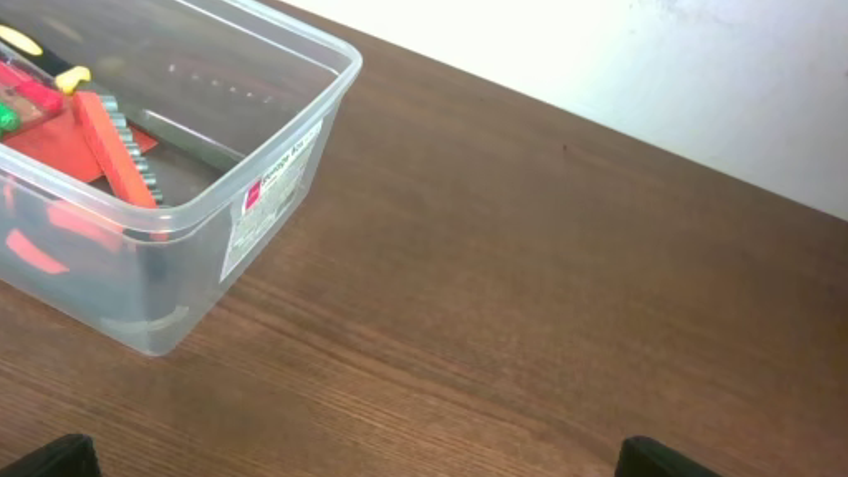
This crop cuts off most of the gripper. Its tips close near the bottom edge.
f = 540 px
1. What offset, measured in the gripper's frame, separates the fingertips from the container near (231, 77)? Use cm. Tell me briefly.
Looks like 8.1 centimetres left, 4.0 centimetres up and 28.4 centimetres forward.
